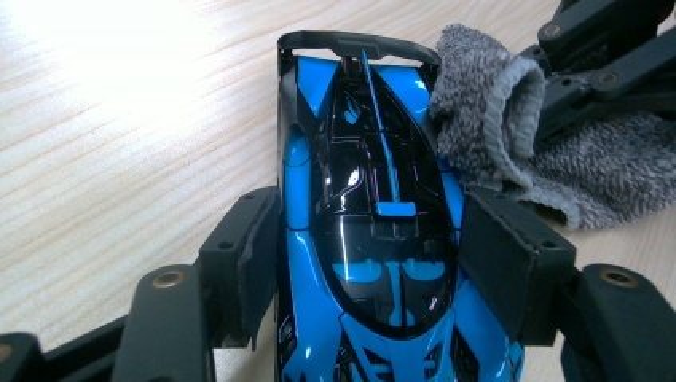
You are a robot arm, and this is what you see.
Q1. Find a toy car. Give the pixel, then the depth in cm.
A1. [375, 198], 9cm

Q2. Estimate the camera's range to the surface at [565, 91]. No need to be exact.
A2. 12cm

